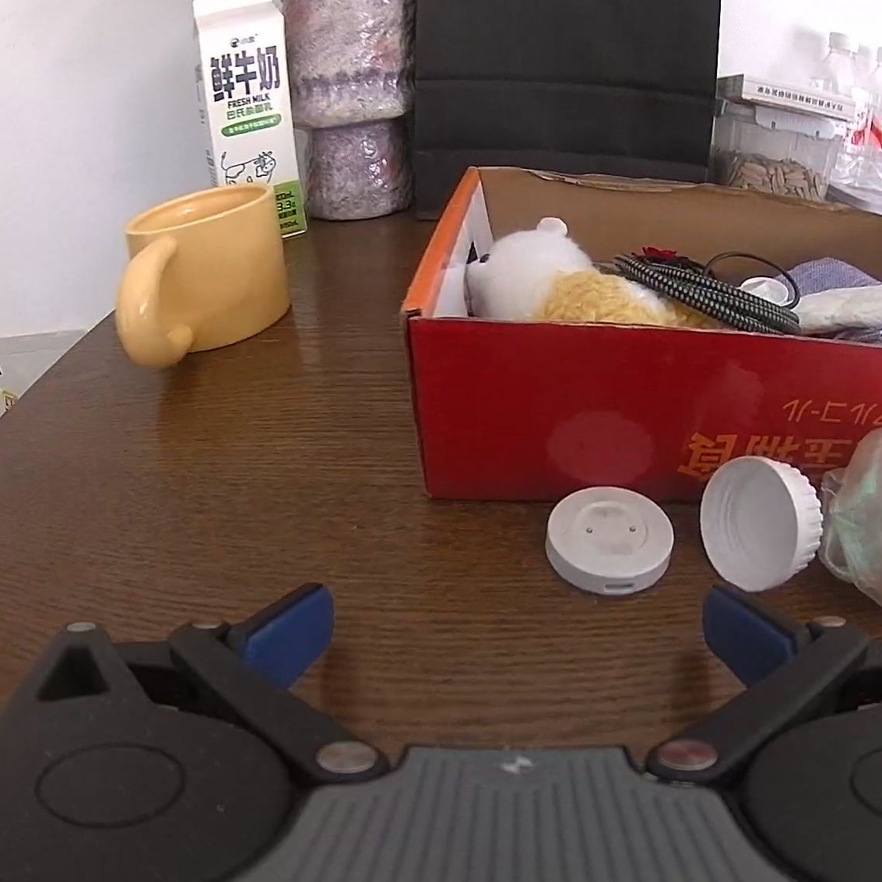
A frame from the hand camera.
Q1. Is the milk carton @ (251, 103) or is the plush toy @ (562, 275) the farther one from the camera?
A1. The milk carton

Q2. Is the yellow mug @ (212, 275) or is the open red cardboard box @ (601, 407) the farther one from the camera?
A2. The yellow mug

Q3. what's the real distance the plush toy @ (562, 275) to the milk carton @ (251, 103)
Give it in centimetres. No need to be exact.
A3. Around 36 centimetres

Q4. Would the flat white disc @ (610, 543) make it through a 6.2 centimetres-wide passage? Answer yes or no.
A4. Yes

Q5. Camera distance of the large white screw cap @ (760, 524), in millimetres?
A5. Around 161 millimetres

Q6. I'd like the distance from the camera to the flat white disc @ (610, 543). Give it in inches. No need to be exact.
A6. Around 7 inches

